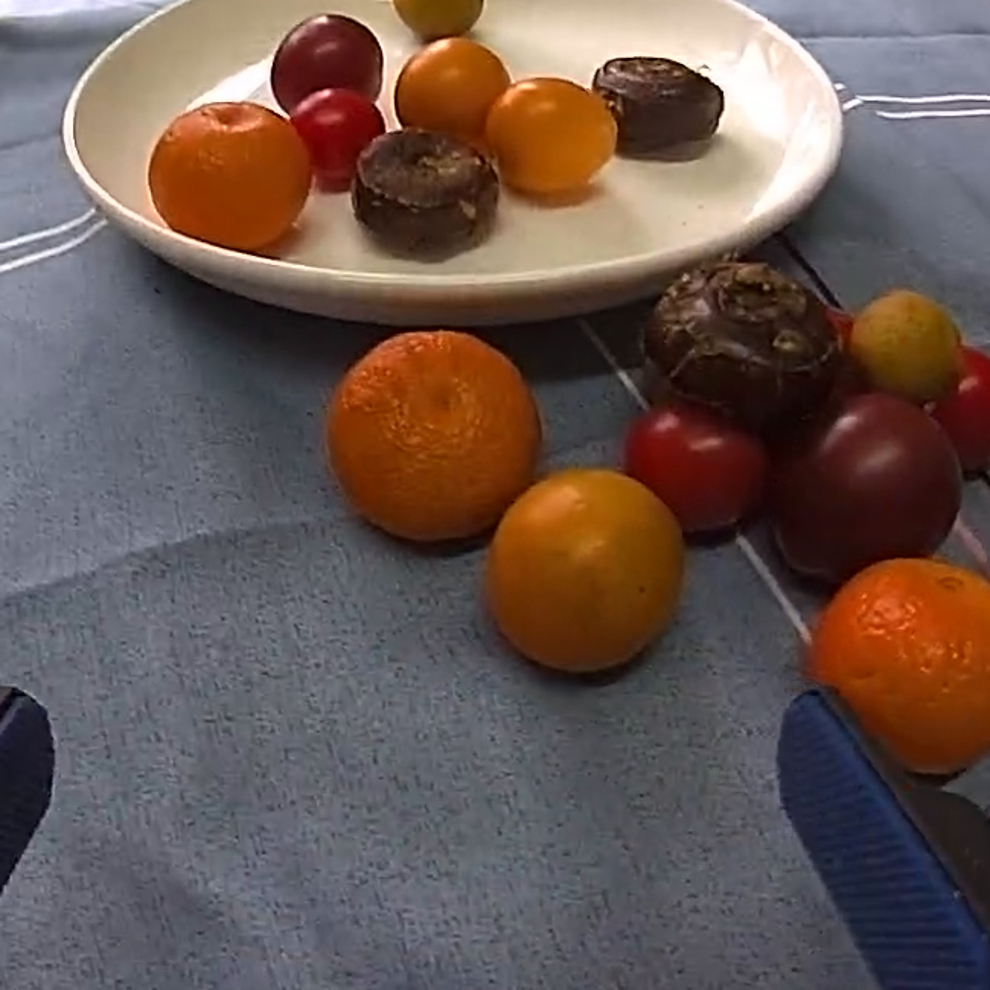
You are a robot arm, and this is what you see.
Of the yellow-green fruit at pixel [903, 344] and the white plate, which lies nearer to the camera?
the yellow-green fruit

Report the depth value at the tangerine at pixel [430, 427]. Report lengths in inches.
7.1 in

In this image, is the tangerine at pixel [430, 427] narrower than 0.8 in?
no

